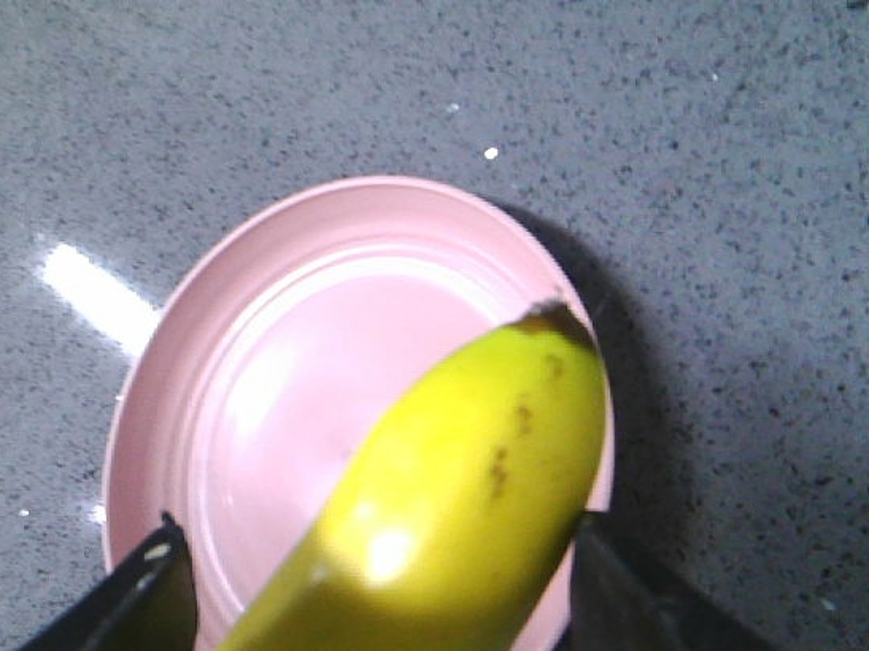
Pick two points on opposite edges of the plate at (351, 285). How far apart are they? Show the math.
True span ~ 18.6 cm
Opposite edges: (105, 540), (493, 206)
Span in the image = sqrt((493 - 105)**2 + (540 - 206)**2) = 512 px
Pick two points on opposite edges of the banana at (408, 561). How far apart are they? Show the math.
True span ~ 3.4 cm
Opposite edges: (327, 501), (513, 639)
Span in the image = sqrt((513 - 327)**2 + (639 - 501)**2) = 232 px
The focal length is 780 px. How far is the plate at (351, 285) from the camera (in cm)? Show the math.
Depth = focal length * true span / span in the image = 780 * 18.6 / 512 = 28.3 cm
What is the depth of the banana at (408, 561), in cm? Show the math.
Depth = focal length * true span / span in the image = 780 * 3.4 / 232 = 11.4 cm
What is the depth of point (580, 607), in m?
0.11
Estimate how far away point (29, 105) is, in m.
0.46
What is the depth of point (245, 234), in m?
0.30
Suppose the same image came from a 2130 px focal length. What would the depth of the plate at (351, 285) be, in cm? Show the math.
Depth = focal length * true span / span in the image = 2130 * 18.6 / 512 = 77.4 cm
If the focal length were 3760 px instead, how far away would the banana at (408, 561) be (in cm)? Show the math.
Depth = focal length * true span / span in the image = 3760 * 3.4 / 232 = 55.1 cm
